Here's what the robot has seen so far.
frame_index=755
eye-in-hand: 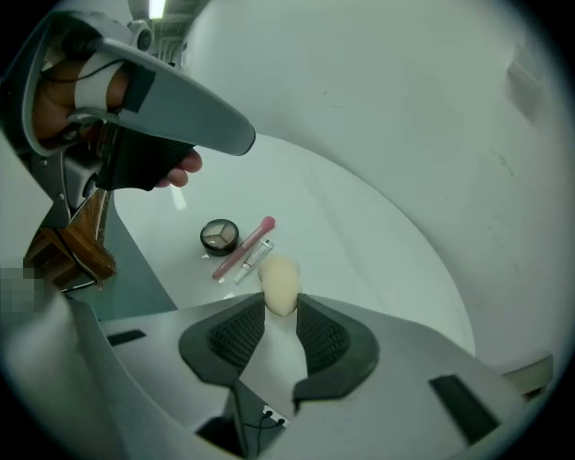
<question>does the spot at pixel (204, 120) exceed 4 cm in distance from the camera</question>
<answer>Yes</answer>
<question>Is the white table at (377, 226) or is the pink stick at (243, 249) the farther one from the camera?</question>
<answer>The white table</answer>
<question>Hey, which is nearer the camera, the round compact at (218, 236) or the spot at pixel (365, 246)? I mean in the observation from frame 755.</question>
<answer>The round compact at (218, 236)</answer>
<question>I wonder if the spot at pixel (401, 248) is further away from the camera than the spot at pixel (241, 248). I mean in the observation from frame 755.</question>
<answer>Yes</answer>
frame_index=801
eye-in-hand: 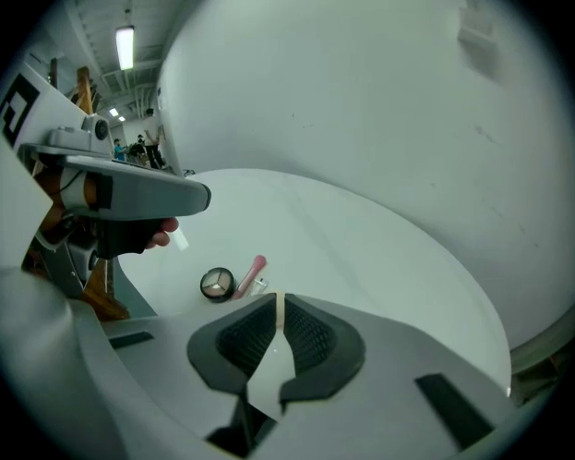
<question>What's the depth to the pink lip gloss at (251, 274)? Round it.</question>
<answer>~21 cm</answer>
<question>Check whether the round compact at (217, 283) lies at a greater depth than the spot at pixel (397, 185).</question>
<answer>No</answer>
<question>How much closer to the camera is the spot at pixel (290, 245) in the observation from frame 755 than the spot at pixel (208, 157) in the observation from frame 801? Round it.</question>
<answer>84 cm</answer>
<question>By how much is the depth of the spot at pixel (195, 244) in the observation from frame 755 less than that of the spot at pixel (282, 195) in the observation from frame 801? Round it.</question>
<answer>22 cm</answer>
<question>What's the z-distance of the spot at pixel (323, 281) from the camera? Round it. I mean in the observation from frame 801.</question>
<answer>~21 cm</answer>
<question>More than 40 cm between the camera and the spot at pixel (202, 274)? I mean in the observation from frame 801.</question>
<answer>No</answer>
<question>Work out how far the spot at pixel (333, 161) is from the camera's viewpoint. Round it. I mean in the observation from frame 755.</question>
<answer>~48 cm</answer>
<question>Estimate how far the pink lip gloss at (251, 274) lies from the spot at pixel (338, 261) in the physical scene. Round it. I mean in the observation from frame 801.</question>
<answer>~15 cm</answer>
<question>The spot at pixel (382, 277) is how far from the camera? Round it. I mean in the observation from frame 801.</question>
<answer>~22 cm</answer>
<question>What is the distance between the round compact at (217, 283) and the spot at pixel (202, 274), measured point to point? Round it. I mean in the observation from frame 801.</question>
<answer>~4 cm</answer>
